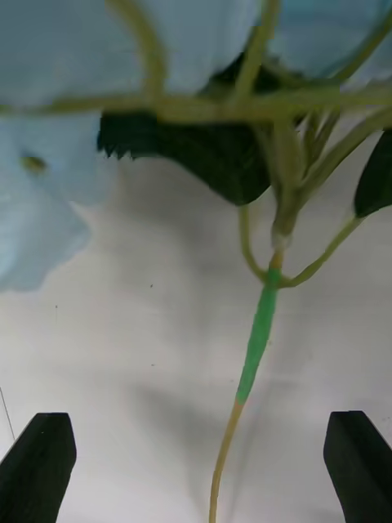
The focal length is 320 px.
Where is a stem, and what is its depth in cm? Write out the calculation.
Pixel: (353, 224)
Opposite edges: (283, 287), (359, 224)
Size in the image = sqrt((359 - 283)^2 + (287 - 224)^2) = 99 px
True size: about 3.0 cm
Distance = focal length * true size / size in the image = 320 * 3.0 / 99 = 9.7 cm
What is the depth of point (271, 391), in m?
0.123
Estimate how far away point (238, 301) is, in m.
0.112
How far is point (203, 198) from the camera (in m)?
0.102
